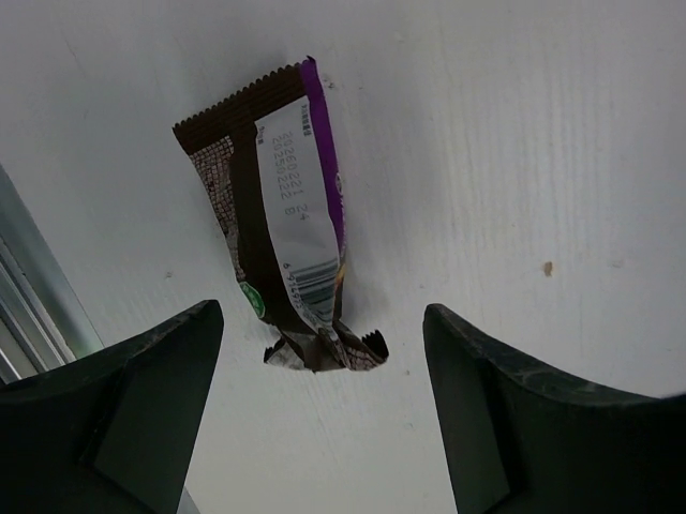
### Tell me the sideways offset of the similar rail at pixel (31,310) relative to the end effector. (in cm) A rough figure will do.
left 13cm

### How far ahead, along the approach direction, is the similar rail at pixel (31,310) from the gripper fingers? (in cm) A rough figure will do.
2cm

